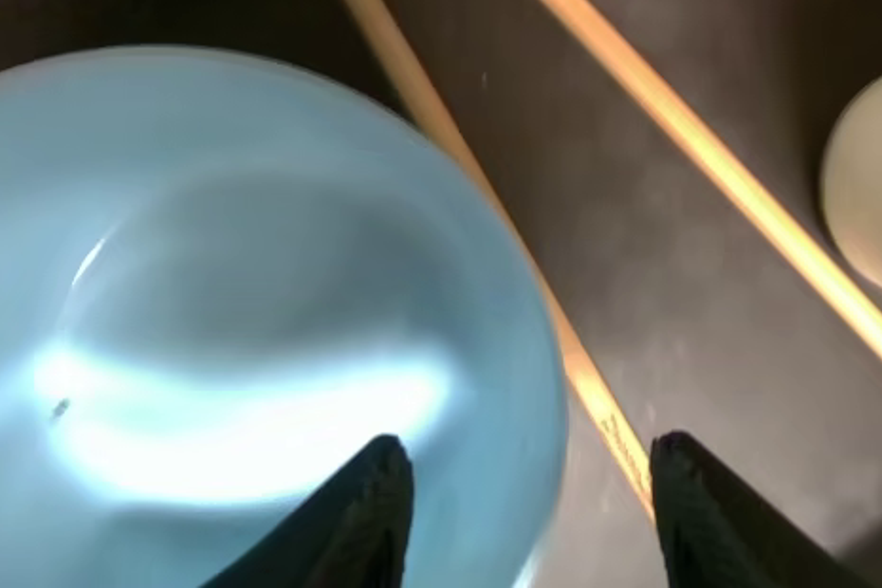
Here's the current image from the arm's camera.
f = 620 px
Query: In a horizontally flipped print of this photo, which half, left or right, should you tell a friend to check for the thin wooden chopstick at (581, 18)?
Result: left
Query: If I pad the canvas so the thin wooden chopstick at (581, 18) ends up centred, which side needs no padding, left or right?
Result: left
